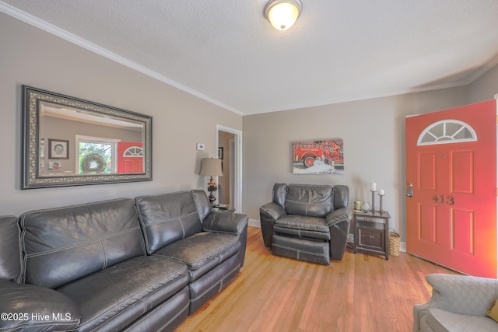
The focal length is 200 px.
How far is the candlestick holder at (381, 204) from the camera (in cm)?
305.3
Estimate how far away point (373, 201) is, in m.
3.119
